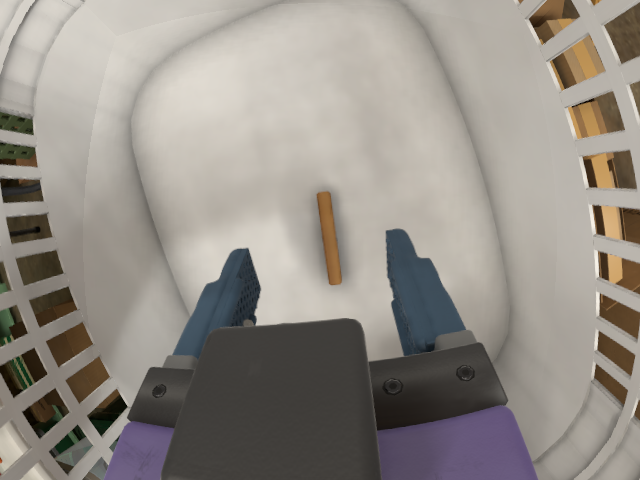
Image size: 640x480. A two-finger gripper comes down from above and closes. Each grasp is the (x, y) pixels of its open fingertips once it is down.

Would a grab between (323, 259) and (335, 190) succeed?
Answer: No

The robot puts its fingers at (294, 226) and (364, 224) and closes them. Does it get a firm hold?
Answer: Yes

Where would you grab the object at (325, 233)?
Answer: [[309, 240], [350, 235]]

